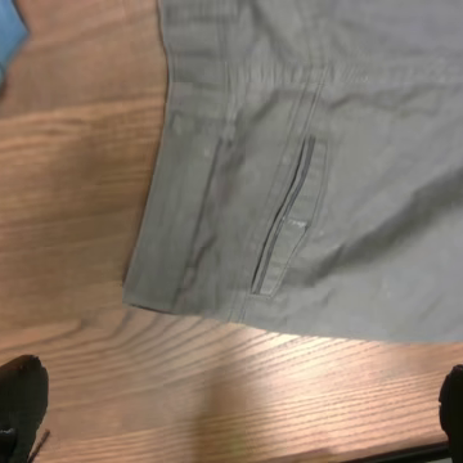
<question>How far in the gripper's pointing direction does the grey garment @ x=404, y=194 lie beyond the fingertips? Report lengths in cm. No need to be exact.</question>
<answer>Around 24cm</answer>
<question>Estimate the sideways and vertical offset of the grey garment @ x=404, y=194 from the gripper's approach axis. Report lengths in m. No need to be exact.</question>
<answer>Right 0.12m, down 0.05m</answer>
